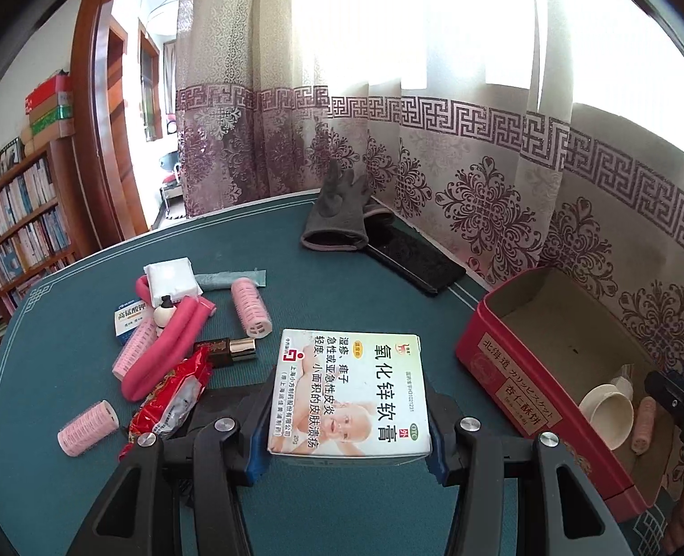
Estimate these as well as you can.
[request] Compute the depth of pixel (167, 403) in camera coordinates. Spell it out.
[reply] one hundred fifty millimetres
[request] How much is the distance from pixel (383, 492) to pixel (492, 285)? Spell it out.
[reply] two hundred seventy-nine millimetres
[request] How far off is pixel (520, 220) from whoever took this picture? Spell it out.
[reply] two hundred thirty-eight millimetres
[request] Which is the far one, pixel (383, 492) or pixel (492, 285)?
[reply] pixel (492, 285)
